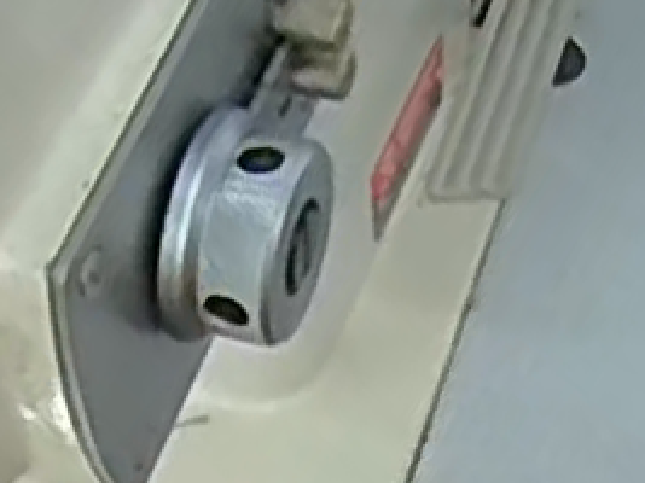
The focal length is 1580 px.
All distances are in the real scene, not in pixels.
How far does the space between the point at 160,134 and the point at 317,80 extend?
0.157 ft

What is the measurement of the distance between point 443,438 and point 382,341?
0.110 feet

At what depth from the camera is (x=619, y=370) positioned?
0.400 metres

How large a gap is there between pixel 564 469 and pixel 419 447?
0.117 ft

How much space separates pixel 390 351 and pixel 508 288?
36 mm

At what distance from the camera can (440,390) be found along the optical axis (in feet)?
1.305

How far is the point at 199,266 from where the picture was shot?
0.246 metres

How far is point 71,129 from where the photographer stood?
9.05 inches

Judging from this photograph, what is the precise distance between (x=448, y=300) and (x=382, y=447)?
4.8 centimetres

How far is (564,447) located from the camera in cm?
38.7

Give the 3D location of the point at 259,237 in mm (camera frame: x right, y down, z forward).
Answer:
(-10, -1, 246)

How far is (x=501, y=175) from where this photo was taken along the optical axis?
1.144 ft

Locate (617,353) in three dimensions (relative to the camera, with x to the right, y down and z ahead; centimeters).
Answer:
(7.6, 2.9, 40.3)

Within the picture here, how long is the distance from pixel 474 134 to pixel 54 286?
0.157m

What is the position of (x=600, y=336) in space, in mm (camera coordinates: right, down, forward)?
(72, 25, 406)

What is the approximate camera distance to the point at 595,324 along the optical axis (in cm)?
40.8

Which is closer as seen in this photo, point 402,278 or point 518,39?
point 518,39

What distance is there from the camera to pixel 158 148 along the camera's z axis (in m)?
0.248

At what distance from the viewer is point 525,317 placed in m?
0.410
